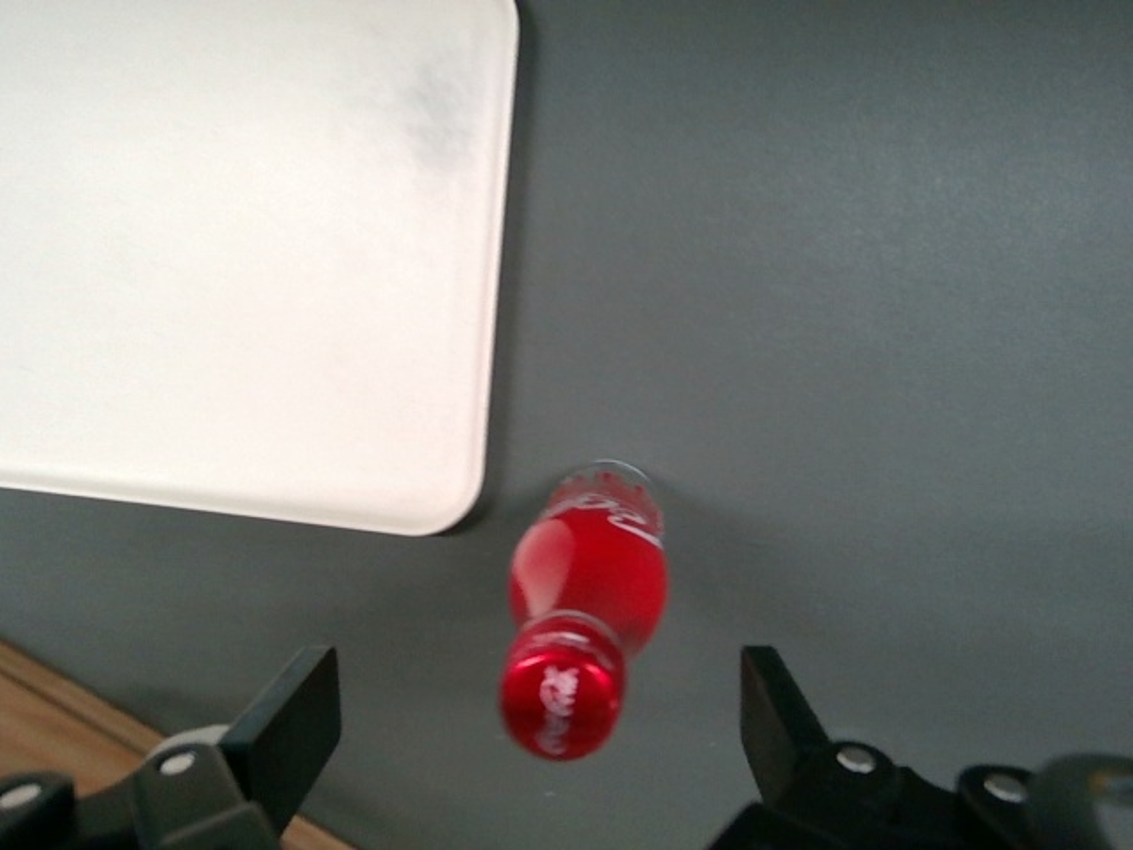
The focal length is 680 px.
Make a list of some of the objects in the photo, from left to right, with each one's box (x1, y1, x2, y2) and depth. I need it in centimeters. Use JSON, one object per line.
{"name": "white tray", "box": [0, 0, 517, 535], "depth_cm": 32.6}
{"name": "red Coca-Cola bottle", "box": [501, 460, 667, 760], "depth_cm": 19.2}

